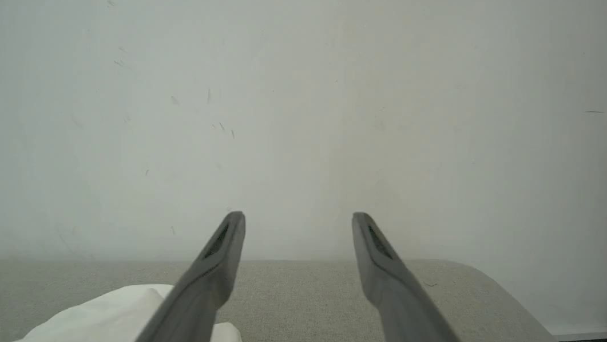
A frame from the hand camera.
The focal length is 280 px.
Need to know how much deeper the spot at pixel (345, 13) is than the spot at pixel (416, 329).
about 39.6 centimeters

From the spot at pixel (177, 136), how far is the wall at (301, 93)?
about 24.1 centimeters

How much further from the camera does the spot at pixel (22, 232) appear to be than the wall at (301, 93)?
about 9.9 centimeters

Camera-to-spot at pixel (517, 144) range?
about 51.0 centimeters

